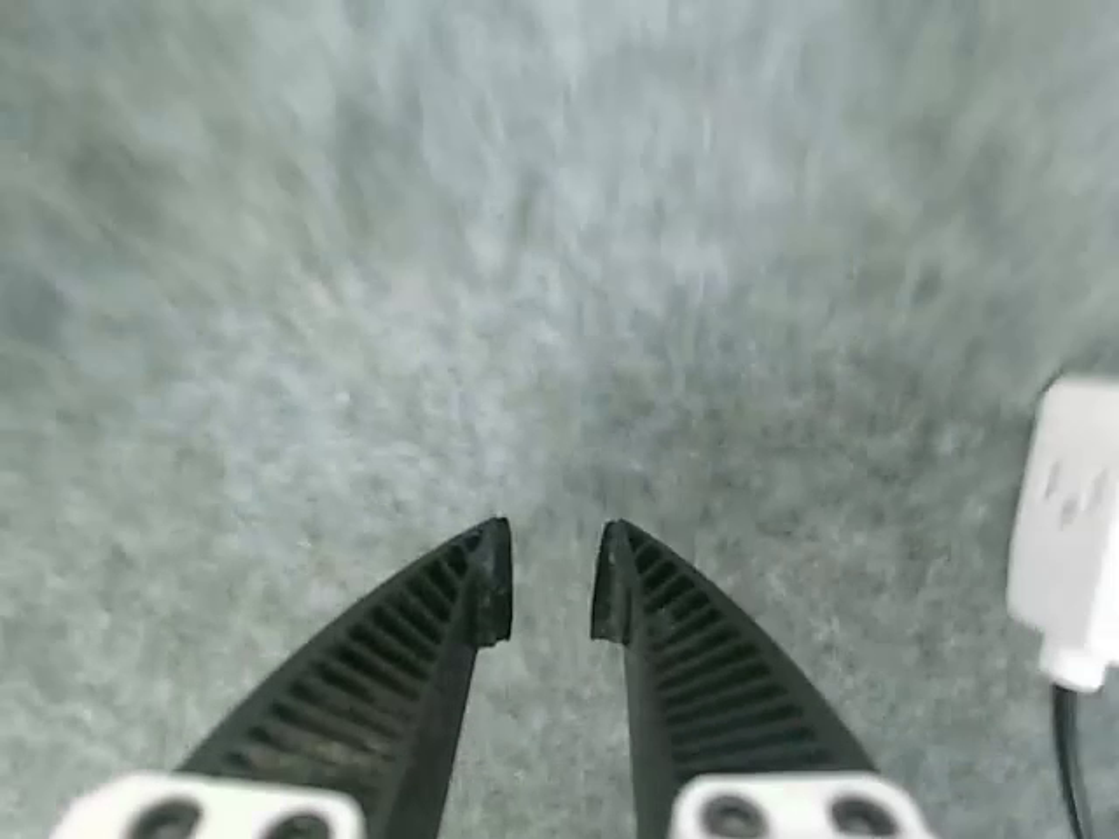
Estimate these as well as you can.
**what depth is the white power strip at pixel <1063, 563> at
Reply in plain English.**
Its depth is about 152 mm.

